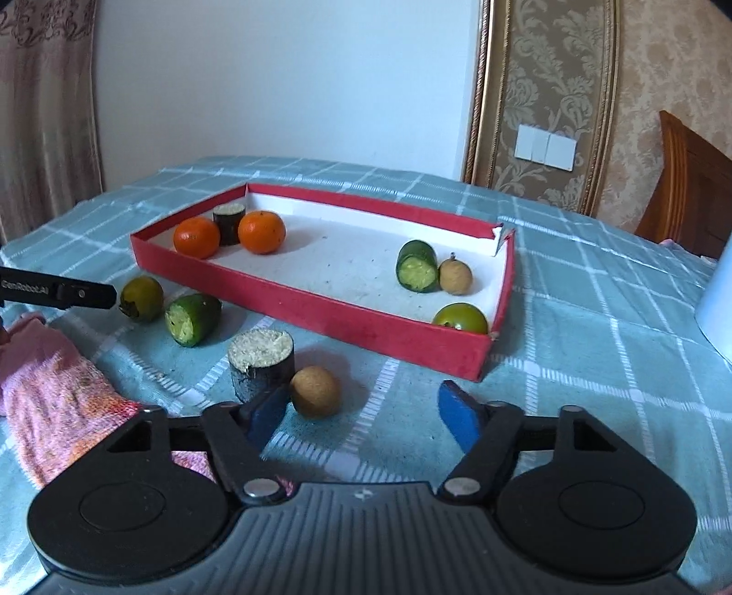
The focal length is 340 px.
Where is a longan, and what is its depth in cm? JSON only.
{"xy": [315, 391], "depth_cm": 15.2}
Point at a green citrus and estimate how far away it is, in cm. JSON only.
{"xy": [460, 317], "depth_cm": 19.2}
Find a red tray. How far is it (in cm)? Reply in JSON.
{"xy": [347, 320], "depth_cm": 20.0}
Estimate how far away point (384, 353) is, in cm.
20.5
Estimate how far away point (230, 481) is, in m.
0.057
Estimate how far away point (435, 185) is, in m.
0.557
